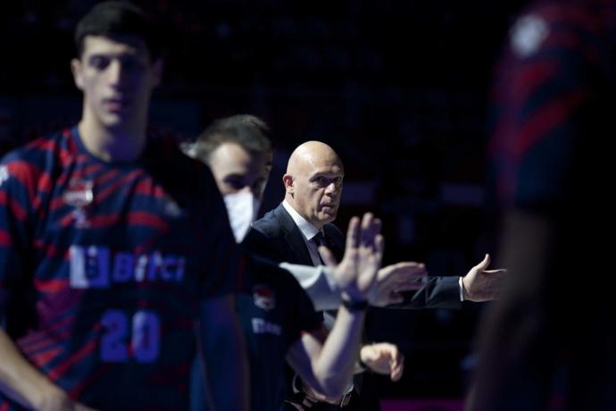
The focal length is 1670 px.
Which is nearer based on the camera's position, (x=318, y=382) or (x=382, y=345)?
(x=318, y=382)

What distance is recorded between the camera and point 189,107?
18034 mm

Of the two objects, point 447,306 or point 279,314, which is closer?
point 279,314

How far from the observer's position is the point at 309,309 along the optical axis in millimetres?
5237

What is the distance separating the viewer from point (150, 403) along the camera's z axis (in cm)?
436

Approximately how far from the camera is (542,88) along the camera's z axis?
3.11 metres

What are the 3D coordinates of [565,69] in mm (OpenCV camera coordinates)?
(480, -254, 3111)

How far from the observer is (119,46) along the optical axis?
435 cm

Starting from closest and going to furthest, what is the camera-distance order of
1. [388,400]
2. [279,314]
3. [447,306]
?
[279,314] → [447,306] → [388,400]

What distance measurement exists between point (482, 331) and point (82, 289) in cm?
144

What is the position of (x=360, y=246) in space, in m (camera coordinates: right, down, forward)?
(0.14, 0.11, 4.53)

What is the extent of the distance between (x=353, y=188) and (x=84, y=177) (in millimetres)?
14559

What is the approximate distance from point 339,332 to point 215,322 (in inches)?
14.7

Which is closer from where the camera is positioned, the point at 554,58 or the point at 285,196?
the point at 554,58

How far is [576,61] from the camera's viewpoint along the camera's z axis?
312cm

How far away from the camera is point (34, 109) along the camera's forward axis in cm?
1767

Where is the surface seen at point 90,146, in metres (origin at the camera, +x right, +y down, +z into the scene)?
(-0.58, -0.16, 4.45)

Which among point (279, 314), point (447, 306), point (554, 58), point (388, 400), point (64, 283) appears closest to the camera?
point (554, 58)

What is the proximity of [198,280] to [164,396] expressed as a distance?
0.34m

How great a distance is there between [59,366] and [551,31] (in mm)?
1729

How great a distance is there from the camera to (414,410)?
543 inches

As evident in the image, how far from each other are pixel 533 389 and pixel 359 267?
4.65 feet

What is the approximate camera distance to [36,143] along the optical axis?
4.47 metres
